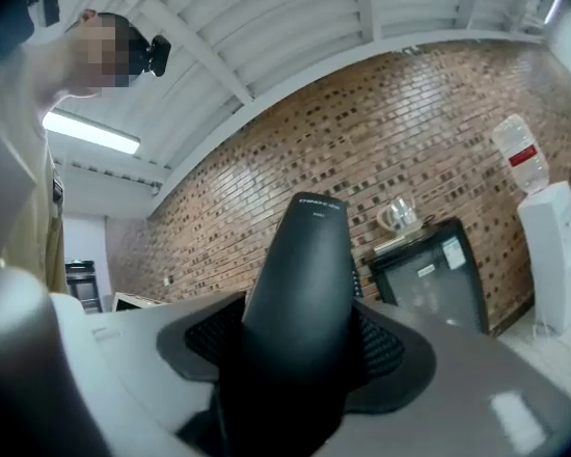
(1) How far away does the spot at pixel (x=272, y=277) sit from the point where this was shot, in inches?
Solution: 3.8 inches
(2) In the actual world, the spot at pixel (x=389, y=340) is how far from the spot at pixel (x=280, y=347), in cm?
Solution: 5.5 centimetres
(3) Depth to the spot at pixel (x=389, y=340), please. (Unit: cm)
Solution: 5.4 centimetres
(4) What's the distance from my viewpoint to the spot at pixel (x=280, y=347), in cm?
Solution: 7.5 centimetres
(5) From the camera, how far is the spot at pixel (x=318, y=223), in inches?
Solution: 4.3 inches
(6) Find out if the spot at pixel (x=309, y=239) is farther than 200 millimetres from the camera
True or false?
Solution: False
